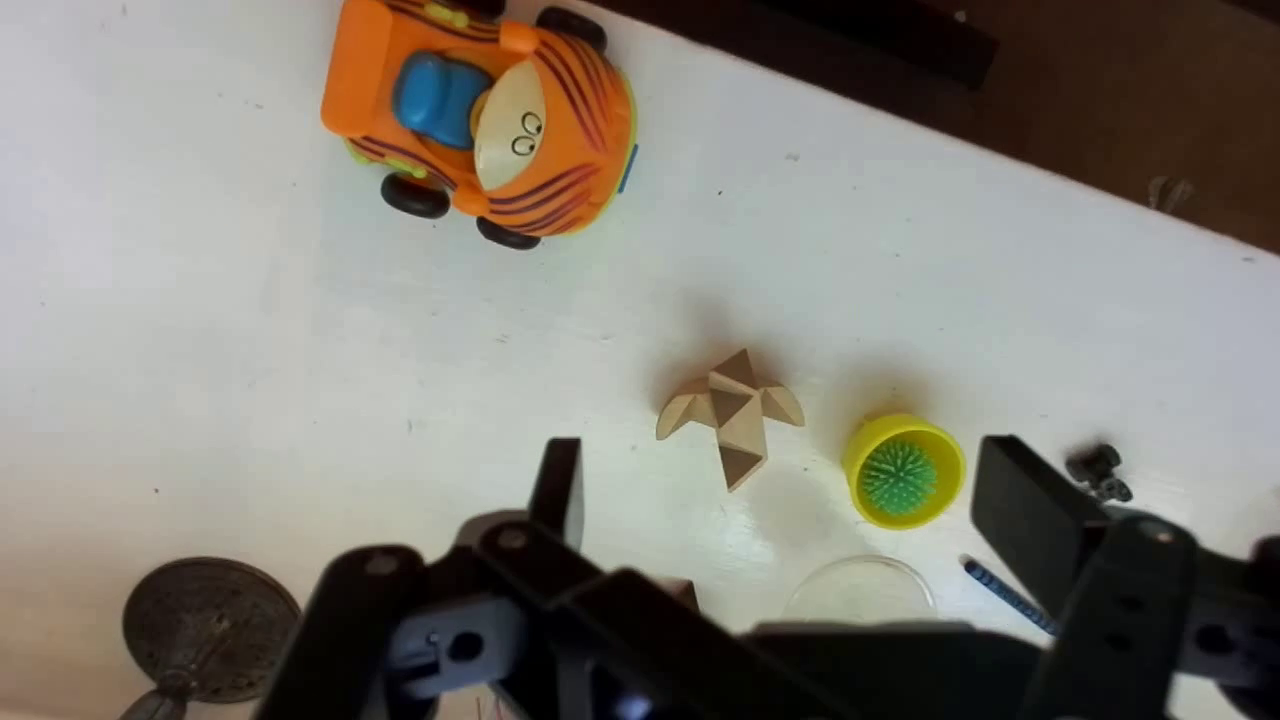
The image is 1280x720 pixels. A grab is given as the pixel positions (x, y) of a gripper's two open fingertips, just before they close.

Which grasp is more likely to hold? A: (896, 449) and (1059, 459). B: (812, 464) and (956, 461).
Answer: B

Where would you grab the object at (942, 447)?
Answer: [[826, 499], [952, 408]]

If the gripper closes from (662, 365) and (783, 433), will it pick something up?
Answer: No

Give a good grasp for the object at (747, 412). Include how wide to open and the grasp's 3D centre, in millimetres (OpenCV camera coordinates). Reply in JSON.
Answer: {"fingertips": [[667, 370], [774, 437]], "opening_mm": 65, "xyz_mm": [37, 19, 359]}

